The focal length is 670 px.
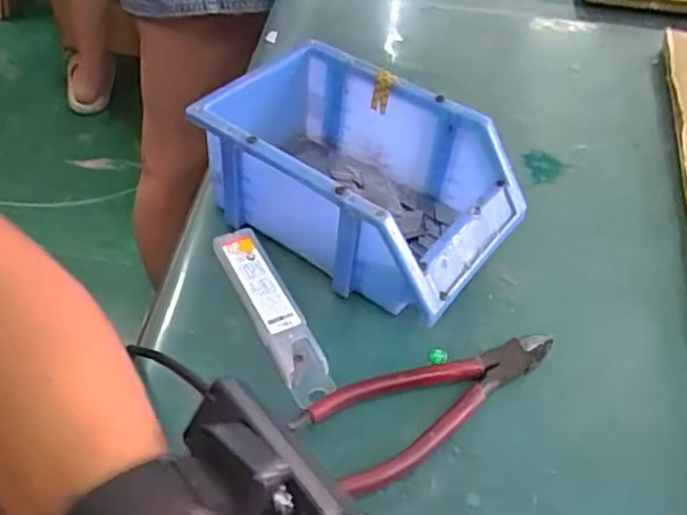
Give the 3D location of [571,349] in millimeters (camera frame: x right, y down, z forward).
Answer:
(128, 52, 376)

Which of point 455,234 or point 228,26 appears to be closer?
point 455,234

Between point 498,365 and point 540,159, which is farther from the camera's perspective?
point 540,159

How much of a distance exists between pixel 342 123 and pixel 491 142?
0.113 m

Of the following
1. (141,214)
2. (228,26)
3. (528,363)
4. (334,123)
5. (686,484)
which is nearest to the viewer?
(686,484)

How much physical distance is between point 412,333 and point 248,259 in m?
0.107

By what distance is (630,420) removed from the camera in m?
0.350

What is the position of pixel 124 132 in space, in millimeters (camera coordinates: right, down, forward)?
(-545, -311, 1654)

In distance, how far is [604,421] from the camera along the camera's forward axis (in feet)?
1.148

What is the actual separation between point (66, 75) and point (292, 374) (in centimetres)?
164.2

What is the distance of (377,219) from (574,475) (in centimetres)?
16.1

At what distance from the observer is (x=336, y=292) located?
40.3cm

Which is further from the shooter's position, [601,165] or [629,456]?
[601,165]

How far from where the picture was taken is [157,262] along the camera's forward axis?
3.144ft

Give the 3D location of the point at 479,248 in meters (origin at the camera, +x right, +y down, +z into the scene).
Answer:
(0.079, -0.005, 0.391)

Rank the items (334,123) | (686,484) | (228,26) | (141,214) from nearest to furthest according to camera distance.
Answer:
(686,484) → (334,123) → (228,26) → (141,214)

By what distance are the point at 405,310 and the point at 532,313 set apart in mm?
77

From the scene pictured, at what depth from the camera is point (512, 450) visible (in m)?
0.338

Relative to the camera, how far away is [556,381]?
1.194 feet

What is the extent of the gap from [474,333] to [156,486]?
0.231 meters

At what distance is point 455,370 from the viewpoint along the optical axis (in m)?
0.360

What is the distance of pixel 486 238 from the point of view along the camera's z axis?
15.62 inches

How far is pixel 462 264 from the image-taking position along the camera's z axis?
1.255 feet
